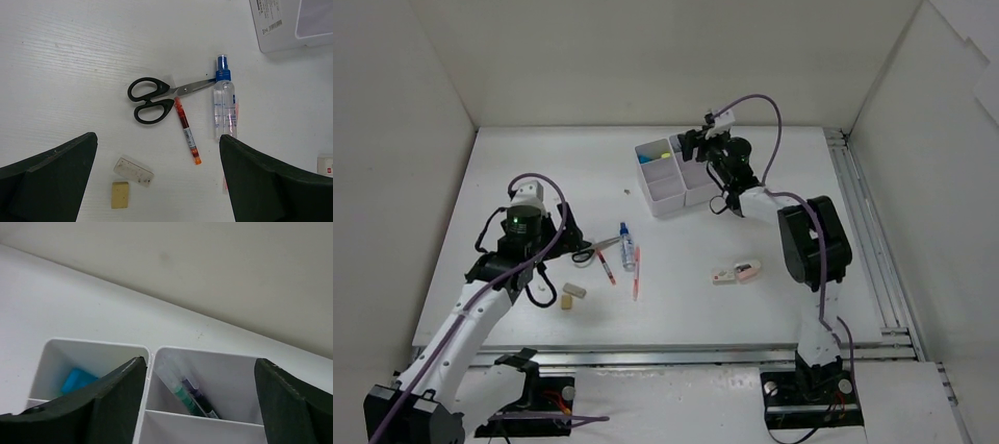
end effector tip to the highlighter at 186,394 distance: 8.7 cm.
